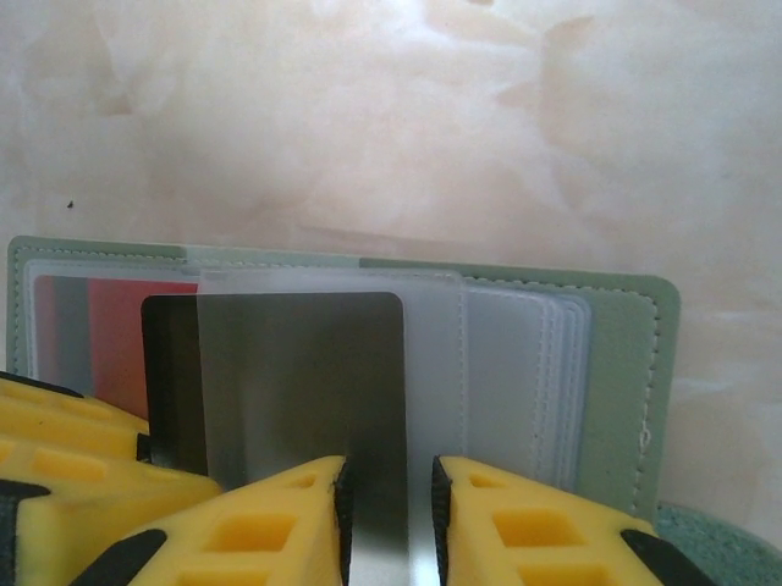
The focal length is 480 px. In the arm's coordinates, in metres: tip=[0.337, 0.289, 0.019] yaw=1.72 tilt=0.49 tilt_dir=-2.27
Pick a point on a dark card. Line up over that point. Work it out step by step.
Dark card: at (307, 368)
Going straight down, the gripper lands at: (394, 479)
Error right in the image: about -0.018 m
Error up in the image: about 0.021 m
Image right, in the arm's axes = (cos(yaw), sin(yaw)) = (cos(1.72), sin(1.72)) = (-0.149, 0.989)
Image up, in the arm's axes = (-sin(yaw), cos(yaw)) = (-0.989, -0.149)
Move = error right * image right + error up * image up = -0.018 * (-0.149, 0.989) + 0.021 * (-0.989, -0.149) = (-0.018, -0.021) m
New position = tip + move = (0.337, 0.289) + (-0.018, -0.021) = (0.319, 0.268) m
Length of the move = sqrt((-0.018)^2 + (-0.021)^2) = 0.028 m
Lined up already (within 0.02 m)? 0.028 >= 0.02, so no
